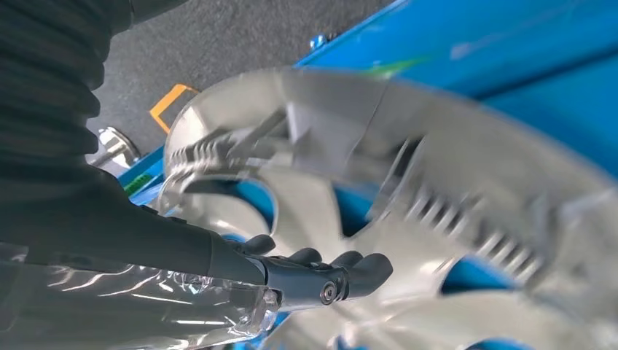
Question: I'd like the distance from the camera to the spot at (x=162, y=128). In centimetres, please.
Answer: It's 144.0 cm away.

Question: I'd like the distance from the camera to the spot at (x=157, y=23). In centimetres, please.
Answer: It's 111.5 cm away.

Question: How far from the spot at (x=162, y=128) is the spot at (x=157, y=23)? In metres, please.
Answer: I'd say 0.479 m.

